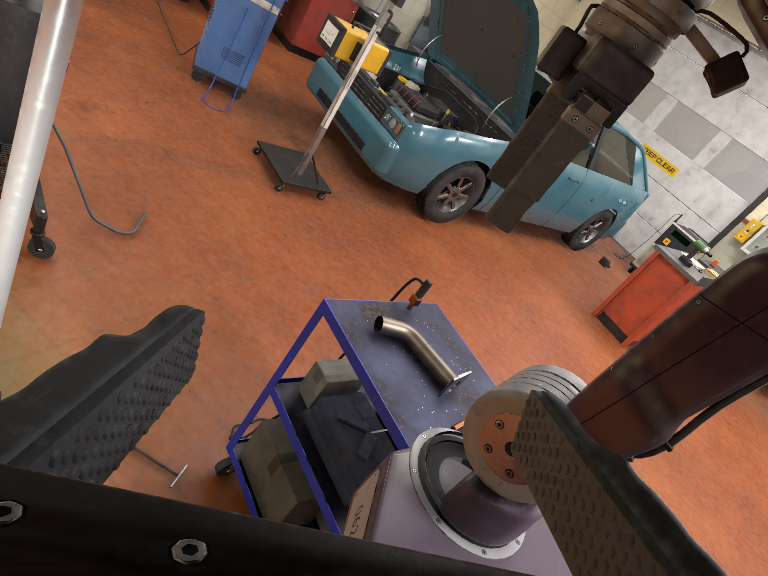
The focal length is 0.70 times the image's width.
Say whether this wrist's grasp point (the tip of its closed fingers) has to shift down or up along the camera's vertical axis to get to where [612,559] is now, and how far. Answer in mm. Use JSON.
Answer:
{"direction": "down", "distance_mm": 27}

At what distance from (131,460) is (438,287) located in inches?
100.10

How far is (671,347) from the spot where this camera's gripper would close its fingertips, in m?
0.317

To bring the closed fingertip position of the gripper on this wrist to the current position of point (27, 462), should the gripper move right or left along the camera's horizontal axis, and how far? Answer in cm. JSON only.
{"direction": "left", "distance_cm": 4.9}

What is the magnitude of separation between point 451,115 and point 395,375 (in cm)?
410.0

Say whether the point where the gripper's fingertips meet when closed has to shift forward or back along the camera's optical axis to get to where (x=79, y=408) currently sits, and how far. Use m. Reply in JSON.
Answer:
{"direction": "back", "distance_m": 0.080}

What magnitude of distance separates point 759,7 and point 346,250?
329.8 centimetres

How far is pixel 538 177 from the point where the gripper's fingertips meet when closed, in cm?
29.4

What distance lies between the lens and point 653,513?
0.395ft

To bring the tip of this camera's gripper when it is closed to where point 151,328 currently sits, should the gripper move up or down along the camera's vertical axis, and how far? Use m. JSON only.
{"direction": "up", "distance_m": 0.021}

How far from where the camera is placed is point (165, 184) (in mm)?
3061

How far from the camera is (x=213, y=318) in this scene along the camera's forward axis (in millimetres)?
2483

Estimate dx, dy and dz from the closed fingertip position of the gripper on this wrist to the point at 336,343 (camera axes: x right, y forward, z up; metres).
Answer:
(-0.241, 2.647, -0.257)

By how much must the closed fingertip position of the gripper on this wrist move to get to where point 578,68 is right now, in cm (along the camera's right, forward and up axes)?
(14.9, 21.5, 19.3)

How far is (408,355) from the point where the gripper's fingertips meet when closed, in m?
1.380

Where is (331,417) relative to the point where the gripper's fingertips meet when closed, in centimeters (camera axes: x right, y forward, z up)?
(-14.8, 142.0, -35.0)

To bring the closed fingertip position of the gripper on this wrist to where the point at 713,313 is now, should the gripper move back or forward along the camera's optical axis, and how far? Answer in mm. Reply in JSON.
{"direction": "forward", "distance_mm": 206}

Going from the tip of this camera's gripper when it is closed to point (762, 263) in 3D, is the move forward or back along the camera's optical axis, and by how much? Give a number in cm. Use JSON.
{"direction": "forward", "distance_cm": 18.6}

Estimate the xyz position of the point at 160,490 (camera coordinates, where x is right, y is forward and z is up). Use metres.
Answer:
(-0.730, 1.772, -0.661)

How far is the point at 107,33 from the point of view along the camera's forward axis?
4113mm
